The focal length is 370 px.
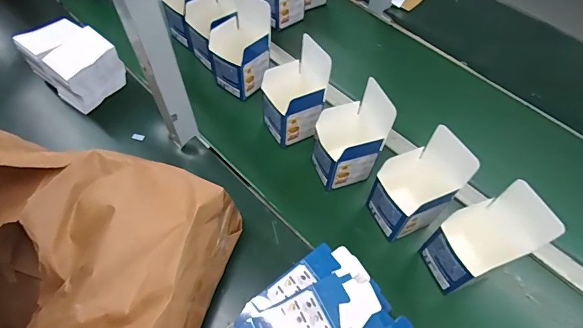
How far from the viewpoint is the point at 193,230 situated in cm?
47.4

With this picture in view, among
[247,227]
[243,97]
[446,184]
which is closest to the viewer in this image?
[446,184]

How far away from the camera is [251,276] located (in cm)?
58.0

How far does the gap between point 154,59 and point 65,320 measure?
0.346 m

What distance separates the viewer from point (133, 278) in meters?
0.451

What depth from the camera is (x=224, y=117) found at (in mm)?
737

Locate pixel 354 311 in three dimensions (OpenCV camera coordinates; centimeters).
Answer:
(8.3, 19.4, 49.0)

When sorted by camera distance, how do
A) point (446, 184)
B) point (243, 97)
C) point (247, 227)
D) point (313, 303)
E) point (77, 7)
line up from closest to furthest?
point (313, 303) < point (446, 184) < point (247, 227) < point (243, 97) < point (77, 7)

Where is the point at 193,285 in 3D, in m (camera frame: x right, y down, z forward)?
(-0.126, 0.156, 0.476)

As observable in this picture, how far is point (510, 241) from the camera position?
0.512 m

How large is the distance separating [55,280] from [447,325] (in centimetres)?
56.5

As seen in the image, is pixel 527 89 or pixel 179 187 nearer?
pixel 179 187

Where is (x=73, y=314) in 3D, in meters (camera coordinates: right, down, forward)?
(-0.252, 0.173, 0.429)

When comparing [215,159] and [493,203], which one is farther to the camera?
[215,159]

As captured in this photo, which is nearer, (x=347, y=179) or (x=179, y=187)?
(x=179, y=187)

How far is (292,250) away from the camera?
0.592 meters

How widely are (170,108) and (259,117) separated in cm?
19.3

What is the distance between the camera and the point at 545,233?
462 millimetres

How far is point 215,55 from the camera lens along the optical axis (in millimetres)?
712

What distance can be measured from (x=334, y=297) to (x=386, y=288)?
0.510 feet

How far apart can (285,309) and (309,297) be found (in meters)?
0.036

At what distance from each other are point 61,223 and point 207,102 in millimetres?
367

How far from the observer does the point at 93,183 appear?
1.681ft
